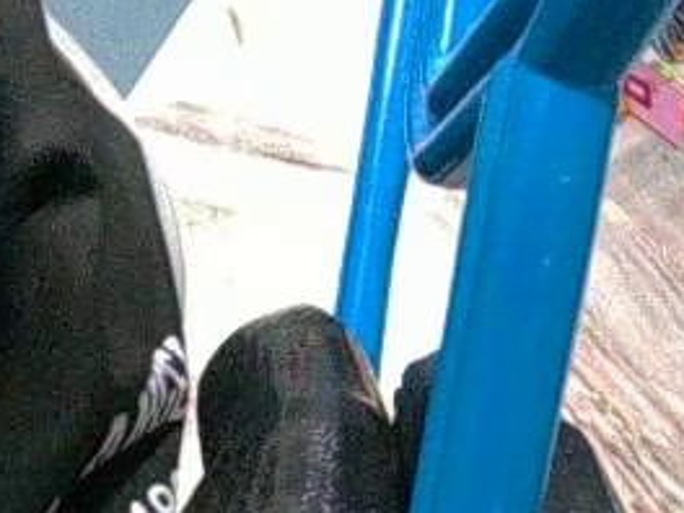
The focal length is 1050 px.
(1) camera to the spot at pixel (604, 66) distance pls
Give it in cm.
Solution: 6.3 cm
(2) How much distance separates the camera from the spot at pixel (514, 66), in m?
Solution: 0.064 m
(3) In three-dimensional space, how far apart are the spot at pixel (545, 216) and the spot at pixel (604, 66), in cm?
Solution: 0.9 cm
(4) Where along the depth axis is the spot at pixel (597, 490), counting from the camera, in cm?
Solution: 7.3 cm
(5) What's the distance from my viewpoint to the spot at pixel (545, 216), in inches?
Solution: 2.5 in
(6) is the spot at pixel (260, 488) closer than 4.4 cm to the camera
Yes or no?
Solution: no
